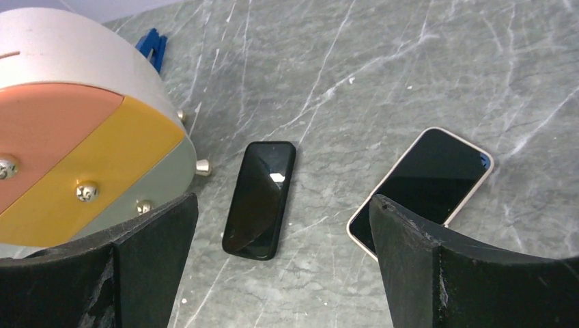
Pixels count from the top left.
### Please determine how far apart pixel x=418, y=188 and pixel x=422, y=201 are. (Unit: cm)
Looks like 1.4 cm.

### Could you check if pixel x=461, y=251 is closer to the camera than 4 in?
yes

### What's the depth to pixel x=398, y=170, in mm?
Maybe 316 mm.

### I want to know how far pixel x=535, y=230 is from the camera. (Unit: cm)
Maybe 25.9 cm.

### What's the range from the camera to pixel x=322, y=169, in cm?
I'd estimate 36.5 cm.

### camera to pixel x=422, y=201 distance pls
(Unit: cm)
That's 29.5 cm.

